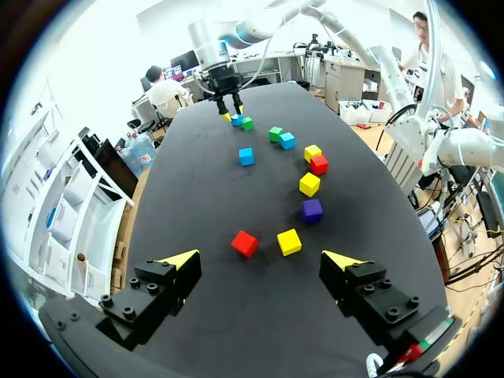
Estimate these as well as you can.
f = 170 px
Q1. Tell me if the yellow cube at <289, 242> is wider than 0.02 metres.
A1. yes

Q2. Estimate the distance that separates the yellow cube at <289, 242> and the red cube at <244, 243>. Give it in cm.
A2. about 7 centimetres

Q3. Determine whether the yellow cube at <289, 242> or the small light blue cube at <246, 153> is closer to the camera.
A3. the yellow cube

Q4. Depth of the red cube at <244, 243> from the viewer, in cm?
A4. about 25 centimetres

